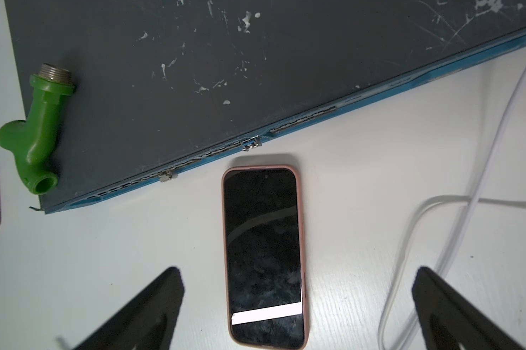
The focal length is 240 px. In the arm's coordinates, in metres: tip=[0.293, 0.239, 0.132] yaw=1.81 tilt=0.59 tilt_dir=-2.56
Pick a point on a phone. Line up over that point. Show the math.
Phone: pixel (263, 198)
Spot straight below the gripper: (327, 216)
Error right in the picture ~ -0.057 m
Error up in the picture ~ 0.014 m
Picture right, in the arm's axes = (cos(yaw), sin(yaw)) = (cos(1.81), sin(1.81)) = (-0.237, 0.972)
Picture up, in the arm's axes = (-sin(yaw), cos(yaw)) = (-0.972, -0.237)
Move = error right * picture right + error up * picture up = -0.057 * (-0.237, 0.972) + 0.014 * (-0.972, -0.237) = (0.000, -0.059) m
Target = tip + move = (0.293, 0.239) + (0.000, -0.059) = (0.293, 0.180) m
Length of the move = sqrt(0.000**2 + (-0.059)**2) = 0.059 m
Lined up to begin with (within 0.02 m)? 0.059 >= 0.02, so no
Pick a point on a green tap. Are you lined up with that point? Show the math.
Green tap: pixel (24, 136)
Spot straight below the gripper: (327, 216)
Error right in the picture ~ -0.256 m
Error up in the picture ~ 0.064 m
Picture right, in the arm's axes = (cos(yaw), sin(yaw)) = (cos(1.81), sin(1.81)) = (-0.237, 0.972)
Picture up, in the arm's axes = (-sin(yaw), cos(yaw)) = (-0.972, -0.237)
Move = error right * picture right + error up * picture up = -0.256 * (-0.237, 0.972) + 0.064 * (-0.972, -0.237) = (-0.002, -0.264) m
Target = tip + move = (0.293, 0.239) + (-0.002, -0.264) = (0.291, -0.025) m
Length of the move = sqrt((-0.002)**2 + (-0.264)**2) = 0.264 m
Lined up (within 0.02 m)? 0.264 >= 0.02, so no
